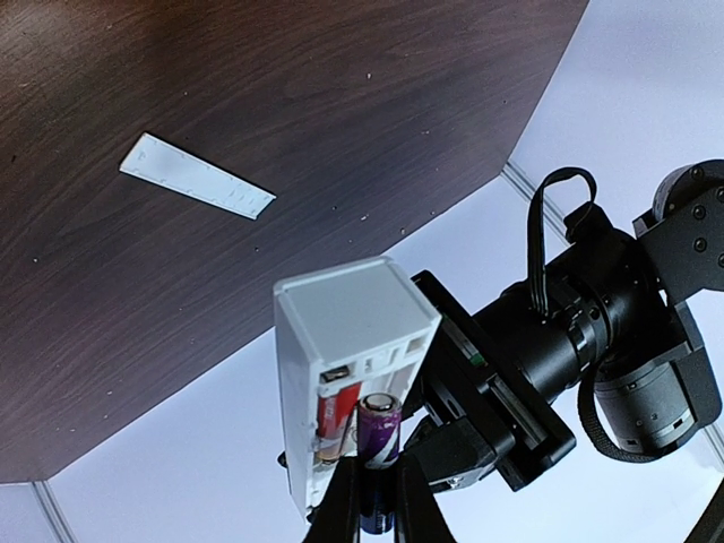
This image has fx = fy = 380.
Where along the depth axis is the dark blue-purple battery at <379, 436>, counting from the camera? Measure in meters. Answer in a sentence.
Along the camera's viewing axis, the dark blue-purple battery at <379, 436> is 0.078 meters out.
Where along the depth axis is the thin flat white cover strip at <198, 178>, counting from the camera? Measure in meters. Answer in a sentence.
Along the camera's viewing axis, the thin flat white cover strip at <198, 178> is 0.249 meters out.
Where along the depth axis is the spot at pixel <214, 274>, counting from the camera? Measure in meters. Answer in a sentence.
Along the camera's viewing axis, the spot at pixel <214, 274> is 0.370 meters out.
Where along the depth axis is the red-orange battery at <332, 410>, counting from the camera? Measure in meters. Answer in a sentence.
Along the camera's viewing axis, the red-orange battery at <332, 410> is 0.080 meters out.
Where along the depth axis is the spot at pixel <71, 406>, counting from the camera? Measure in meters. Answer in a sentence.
Along the camera's viewing axis, the spot at pixel <71, 406> is 0.360 meters out.
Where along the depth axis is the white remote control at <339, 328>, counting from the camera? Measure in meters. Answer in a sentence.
Along the camera's viewing axis, the white remote control at <339, 328> is 0.072 meters out.
